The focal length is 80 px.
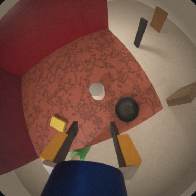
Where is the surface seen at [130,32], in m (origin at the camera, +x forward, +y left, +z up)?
(1.491, -0.787, 1.603)

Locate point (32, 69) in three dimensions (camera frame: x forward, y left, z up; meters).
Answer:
(0.621, 0.645, 0.282)

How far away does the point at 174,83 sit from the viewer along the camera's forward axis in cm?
116.2

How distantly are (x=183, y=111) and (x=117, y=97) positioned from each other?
1724 mm

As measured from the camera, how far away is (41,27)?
343mm

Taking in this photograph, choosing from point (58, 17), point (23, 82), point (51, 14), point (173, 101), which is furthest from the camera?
point (173, 101)

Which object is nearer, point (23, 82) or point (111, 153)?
point (23, 82)

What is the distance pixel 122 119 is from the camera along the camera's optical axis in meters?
0.428

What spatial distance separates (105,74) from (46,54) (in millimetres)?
592

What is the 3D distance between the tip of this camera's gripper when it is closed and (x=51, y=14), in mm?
688

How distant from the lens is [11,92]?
45.2cm

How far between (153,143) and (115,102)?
1241 millimetres

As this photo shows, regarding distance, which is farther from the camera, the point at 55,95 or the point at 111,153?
the point at 111,153

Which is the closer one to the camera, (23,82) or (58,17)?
(58,17)

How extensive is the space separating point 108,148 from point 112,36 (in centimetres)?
141.0

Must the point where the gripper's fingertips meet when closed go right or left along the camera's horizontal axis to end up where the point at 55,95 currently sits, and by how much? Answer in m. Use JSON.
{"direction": "left", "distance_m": 0.289}

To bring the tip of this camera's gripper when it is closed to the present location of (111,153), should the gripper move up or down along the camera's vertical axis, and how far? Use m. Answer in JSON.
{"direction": "down", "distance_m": 0.823}

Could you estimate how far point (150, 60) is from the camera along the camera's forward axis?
1303 millimetres

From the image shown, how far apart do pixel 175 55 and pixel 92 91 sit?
2398mm

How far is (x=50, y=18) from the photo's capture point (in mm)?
314

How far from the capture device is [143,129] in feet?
3.652

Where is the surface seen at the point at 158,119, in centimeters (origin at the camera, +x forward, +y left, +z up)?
(110.5, -99.7, -36.1)

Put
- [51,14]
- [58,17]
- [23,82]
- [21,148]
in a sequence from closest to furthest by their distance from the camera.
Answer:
[51,14], [58,17], [21,148], [23,82]

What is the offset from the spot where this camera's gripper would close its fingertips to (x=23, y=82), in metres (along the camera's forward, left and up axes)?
(0.461, 0.756, 0.213)

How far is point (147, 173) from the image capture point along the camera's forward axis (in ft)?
3.024

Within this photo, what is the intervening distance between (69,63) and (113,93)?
38.9 centimetres

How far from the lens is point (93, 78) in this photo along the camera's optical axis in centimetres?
51.6
